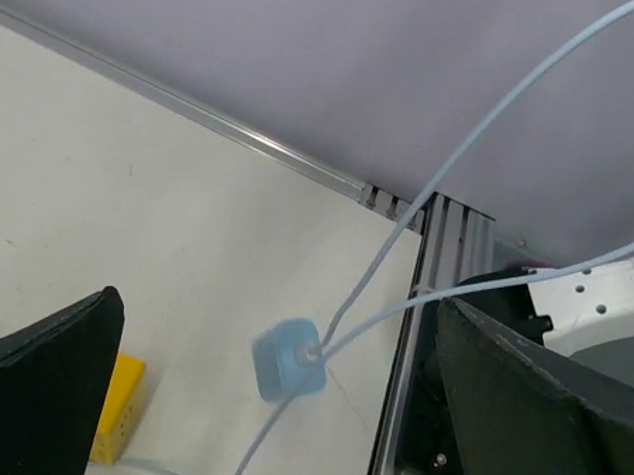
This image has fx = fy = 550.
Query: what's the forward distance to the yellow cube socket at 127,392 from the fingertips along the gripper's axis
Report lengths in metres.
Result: about 0.080 metres
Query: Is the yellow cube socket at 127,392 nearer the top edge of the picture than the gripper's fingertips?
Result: no
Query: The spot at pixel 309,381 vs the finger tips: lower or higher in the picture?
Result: lower
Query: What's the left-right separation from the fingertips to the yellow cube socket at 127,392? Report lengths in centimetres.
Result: left: 11.5 centimetres
